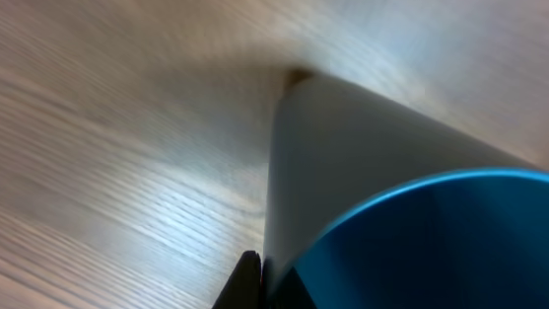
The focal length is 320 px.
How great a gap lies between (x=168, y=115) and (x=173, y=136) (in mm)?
18

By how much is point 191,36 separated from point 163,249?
0.19 meters

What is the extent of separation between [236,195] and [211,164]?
0.04 m

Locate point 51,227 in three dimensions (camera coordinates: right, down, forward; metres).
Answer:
(-0.206, 0.067, 0.290)

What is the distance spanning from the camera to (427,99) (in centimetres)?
26.1

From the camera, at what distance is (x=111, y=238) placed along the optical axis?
0.968ft

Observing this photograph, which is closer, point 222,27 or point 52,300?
point 222,27

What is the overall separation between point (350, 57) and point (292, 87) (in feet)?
0.17

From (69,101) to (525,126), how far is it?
378 mm

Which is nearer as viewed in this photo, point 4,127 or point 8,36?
point 8,36

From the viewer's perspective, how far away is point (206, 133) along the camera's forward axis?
0.870 feet

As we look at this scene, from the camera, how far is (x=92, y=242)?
29.6cm

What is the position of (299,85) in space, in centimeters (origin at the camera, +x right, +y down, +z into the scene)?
(1.9, -5.4, 25.1)

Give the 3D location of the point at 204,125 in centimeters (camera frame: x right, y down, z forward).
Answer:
(-5.8, -2.4, 26.3)

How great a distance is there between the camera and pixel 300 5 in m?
0.24

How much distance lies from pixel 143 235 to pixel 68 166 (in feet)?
0.29

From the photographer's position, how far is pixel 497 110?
0.871 feet

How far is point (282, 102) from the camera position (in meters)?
0.25

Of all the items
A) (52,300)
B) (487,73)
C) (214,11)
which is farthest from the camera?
(52,300)

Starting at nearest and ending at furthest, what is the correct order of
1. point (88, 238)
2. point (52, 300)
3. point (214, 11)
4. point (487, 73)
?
1. point (214, 11)
2. point (487, 73)
3. point (88, 238)
4. point (52, 300)

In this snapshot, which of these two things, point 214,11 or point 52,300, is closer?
point 214,11

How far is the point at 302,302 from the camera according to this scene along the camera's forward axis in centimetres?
6.5

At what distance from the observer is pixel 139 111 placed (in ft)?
0.84
